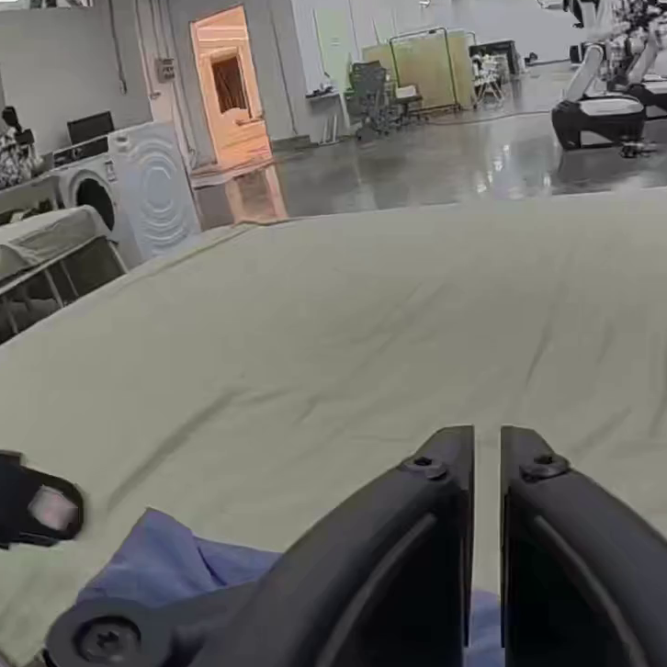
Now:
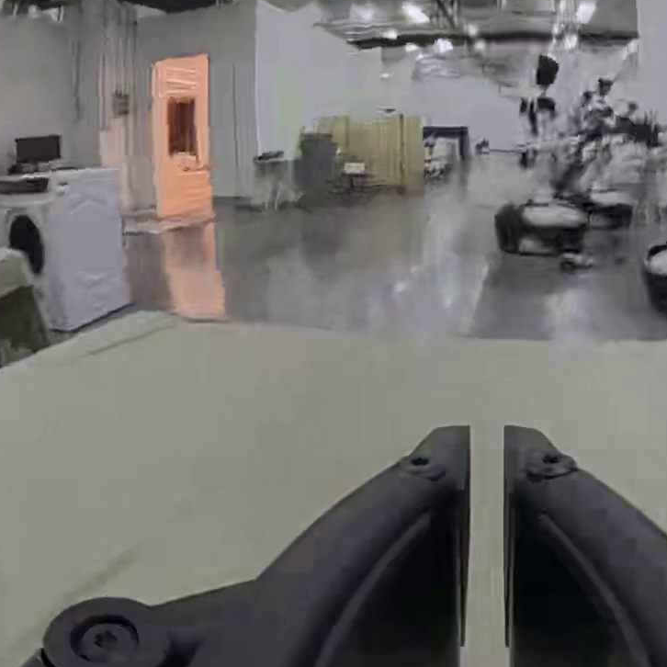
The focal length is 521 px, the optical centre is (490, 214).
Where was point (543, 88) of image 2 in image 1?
out of view
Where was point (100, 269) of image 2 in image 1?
[171, 218]
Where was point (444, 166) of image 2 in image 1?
[495, 80]
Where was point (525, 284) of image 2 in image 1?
[590, 175]
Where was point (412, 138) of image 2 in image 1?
[459, 55]
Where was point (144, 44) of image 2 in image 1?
[178, 9]
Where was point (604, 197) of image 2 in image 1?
[659, 86]
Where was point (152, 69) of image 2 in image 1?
[190, 31]
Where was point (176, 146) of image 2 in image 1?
[226, 103]
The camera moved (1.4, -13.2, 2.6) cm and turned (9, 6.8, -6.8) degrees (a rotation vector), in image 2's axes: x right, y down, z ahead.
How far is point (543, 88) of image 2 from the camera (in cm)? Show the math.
Same point in image 1: out of view, so can't triangulate
Depth by eye: about 394.3 cm
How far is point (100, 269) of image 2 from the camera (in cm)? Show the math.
Same point in image 1: (171, 218)
Lens distortion: too large to triangulate
Depth by eye: about 240.8 cm
